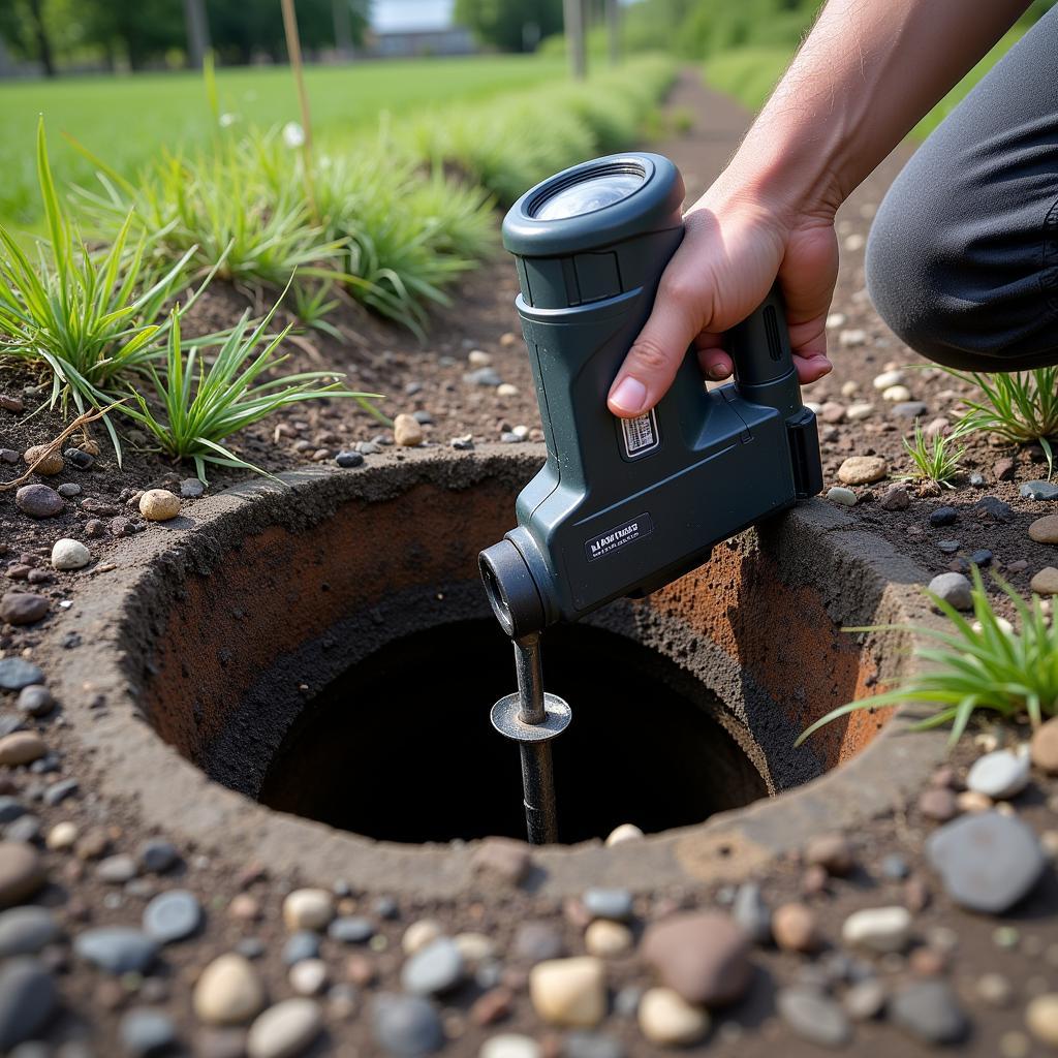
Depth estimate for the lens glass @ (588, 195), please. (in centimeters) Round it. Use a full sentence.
The z-distance from the camera to the lens glass @ (588, 195) is 71 centimeters.

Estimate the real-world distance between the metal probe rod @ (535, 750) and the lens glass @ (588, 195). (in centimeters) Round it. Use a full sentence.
The segment joining the metal probe rod @ (535, 750) and the lens glass @ (588, 195) has a length of 33 centimeters.

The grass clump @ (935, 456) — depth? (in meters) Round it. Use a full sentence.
The distance between the lens and the grass clump @ (935, 456) is 0.84 meters.

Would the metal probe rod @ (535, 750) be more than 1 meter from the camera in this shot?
No.

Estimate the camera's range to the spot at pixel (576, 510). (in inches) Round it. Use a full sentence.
The spot at pixel (576, 510) is at a depth of 29 inches.

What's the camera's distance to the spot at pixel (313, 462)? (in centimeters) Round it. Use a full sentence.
The camera is separated from the spot at pixel (313, 462) by 91 centimeters.

